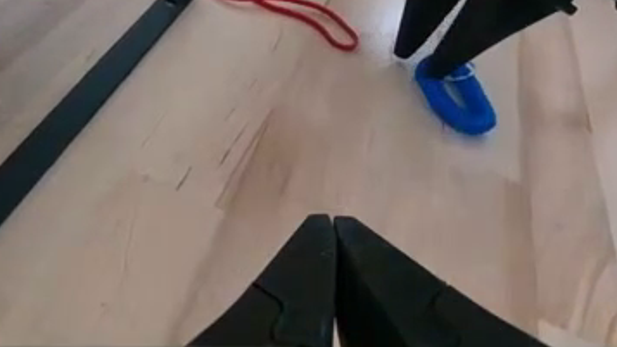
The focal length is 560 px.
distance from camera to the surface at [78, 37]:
25.9 centimetres
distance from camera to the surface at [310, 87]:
29.1 centimetres
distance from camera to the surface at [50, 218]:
19.6 centimetres
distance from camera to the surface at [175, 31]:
28.6 centimetres
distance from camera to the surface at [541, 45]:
40.9 centimetres
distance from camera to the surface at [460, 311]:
6.8 centimetres
